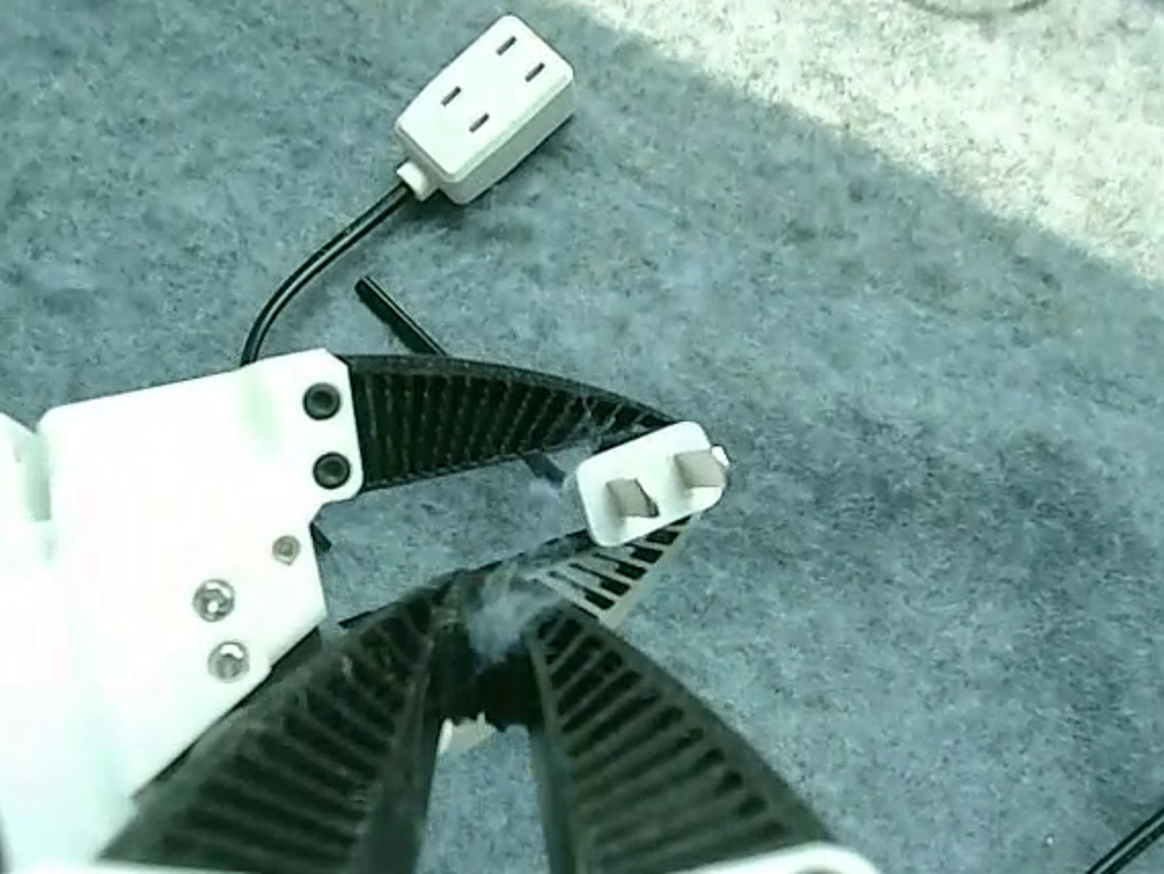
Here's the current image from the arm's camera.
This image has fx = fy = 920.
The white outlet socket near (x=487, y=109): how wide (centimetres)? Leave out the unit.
3.4
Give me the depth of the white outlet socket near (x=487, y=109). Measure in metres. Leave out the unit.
0.265
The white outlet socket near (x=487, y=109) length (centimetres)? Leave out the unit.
5.7
